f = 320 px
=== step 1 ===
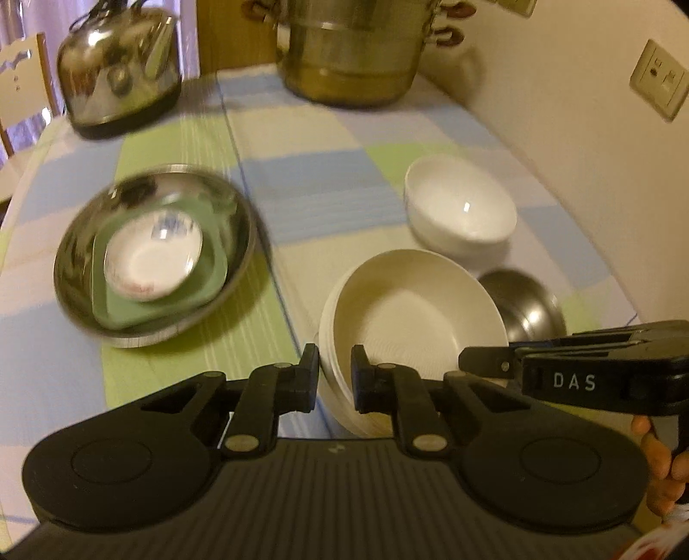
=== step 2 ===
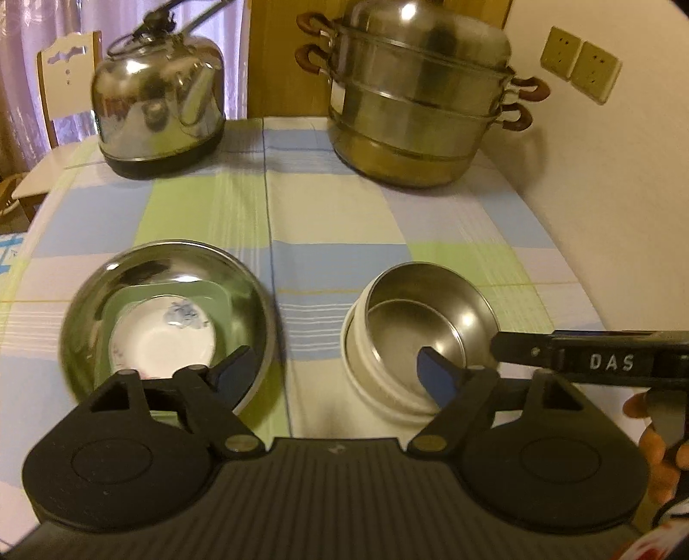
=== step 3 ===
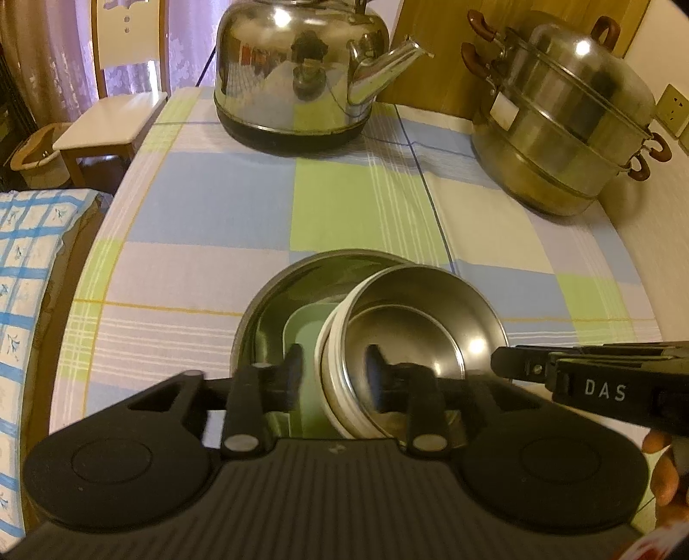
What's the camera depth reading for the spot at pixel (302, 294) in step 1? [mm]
285 millimeters
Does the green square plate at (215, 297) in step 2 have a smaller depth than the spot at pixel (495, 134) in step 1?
yep
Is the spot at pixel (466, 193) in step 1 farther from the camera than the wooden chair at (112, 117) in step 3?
nope
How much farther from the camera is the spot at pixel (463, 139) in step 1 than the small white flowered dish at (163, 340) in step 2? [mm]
217 millimeters
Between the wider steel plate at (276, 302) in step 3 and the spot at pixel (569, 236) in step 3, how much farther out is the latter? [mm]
167 millimeters
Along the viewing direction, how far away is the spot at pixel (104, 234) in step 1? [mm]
278 millimeters
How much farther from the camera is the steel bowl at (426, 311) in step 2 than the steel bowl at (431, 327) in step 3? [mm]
63 millimeters
